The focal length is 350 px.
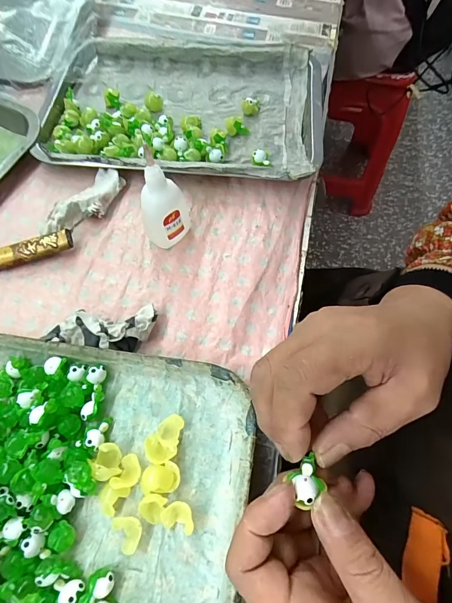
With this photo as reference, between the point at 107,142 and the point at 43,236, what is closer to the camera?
the point at 43,236

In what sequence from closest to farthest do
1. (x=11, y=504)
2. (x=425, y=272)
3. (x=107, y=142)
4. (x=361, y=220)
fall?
(x=11, y=504) → (x=425, y=272) → (x=107, y=142) → (x=361, y=220)

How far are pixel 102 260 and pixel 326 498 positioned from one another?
26.8 centimetres

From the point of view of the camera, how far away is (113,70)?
44.4 cm

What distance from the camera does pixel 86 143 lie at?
1.211 feet

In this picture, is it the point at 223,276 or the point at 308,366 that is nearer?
the point at 308,366

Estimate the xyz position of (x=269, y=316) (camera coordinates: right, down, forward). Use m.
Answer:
(0.040, 0.014, 0.320)

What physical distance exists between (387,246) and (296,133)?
0.92 m

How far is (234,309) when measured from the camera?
314 millimetres

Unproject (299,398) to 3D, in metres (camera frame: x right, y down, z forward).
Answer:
(0.037, 0.049, 0.176)

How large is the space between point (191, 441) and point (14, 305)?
19.9 centimetres

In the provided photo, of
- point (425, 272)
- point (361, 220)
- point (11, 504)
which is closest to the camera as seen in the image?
point (11, 504)

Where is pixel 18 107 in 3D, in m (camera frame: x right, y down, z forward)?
(-0.229, -0.213, 0.384)

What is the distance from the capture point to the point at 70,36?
0.43 meters

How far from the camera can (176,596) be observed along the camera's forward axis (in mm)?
223

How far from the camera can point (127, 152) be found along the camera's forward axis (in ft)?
1.21

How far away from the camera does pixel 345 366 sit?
179mm

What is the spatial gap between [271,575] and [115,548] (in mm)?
116

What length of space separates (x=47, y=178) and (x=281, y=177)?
0.25 m

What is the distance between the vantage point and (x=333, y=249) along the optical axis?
118.7cm

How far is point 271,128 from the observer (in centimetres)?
40.2

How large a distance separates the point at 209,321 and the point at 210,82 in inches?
12.30

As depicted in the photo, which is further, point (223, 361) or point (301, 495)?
point (223, 361)
